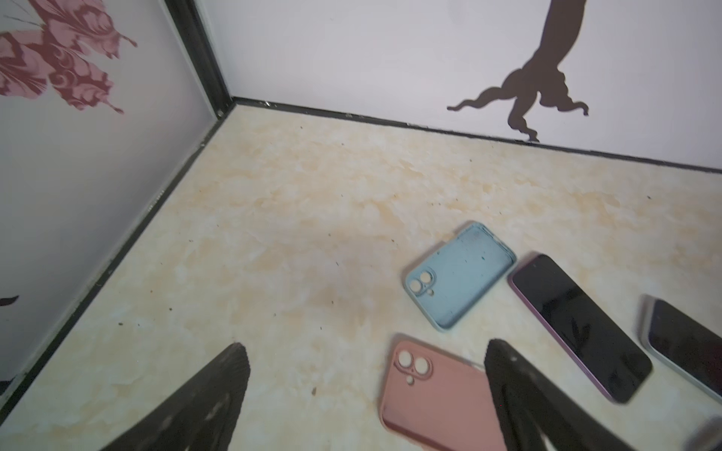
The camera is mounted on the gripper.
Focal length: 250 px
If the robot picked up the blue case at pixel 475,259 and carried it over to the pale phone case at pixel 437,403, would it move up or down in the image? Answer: Down
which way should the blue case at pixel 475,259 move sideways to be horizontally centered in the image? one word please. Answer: Left
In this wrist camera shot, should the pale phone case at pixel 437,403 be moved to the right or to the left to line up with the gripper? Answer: Left
